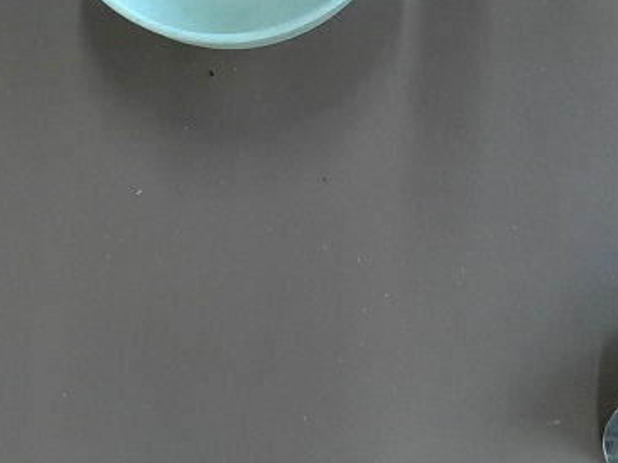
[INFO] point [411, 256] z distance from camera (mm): 322
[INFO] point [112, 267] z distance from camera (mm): 329
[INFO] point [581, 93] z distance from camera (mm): 322
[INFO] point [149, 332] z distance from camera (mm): 327
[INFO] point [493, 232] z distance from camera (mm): 321
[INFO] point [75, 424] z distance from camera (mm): 327
